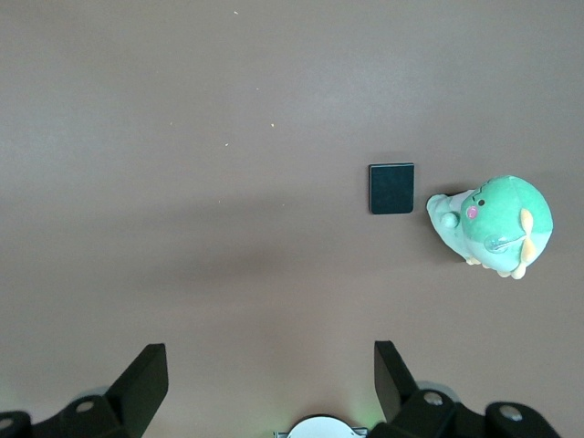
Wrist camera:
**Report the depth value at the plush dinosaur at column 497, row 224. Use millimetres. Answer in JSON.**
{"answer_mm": 431}

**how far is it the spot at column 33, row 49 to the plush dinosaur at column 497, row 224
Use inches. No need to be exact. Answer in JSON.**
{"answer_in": 29}

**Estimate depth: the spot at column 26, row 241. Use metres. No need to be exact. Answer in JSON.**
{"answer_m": 0.64}

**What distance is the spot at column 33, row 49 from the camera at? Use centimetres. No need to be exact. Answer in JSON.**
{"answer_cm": 57}

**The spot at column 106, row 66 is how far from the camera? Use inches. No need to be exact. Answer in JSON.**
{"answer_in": 22}

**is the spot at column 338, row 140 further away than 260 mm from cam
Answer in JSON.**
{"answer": true}

